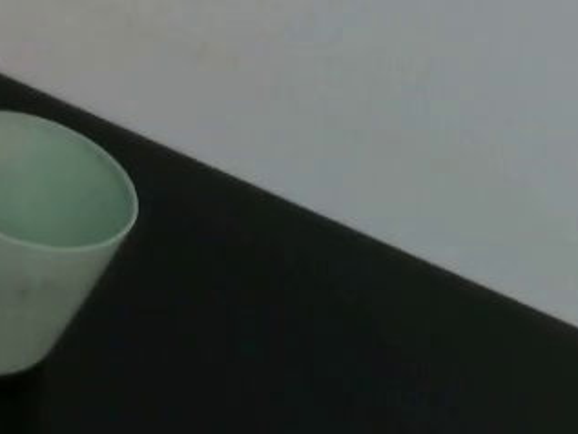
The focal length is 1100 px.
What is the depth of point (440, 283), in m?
0.660
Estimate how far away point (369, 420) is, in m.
0.543
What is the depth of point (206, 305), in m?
0.549
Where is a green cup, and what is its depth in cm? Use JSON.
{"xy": [26, 208], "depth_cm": 46.2}
